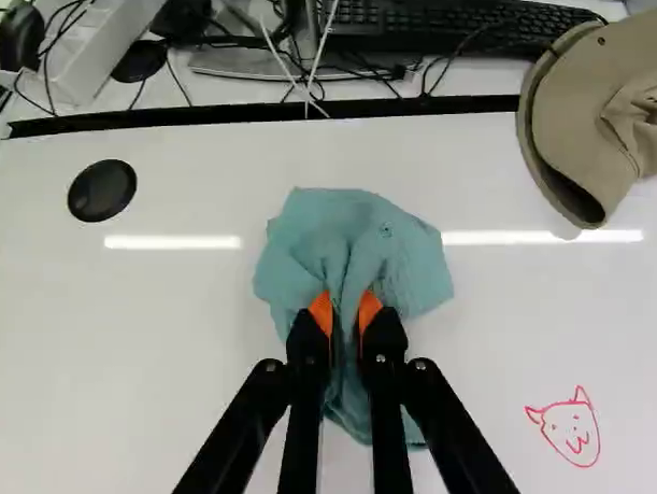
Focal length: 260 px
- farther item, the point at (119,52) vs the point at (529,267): The point at (119,52)
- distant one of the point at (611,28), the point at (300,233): The point at (611,28)
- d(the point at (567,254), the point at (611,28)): 33.6 cm
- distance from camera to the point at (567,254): 27.9 cm
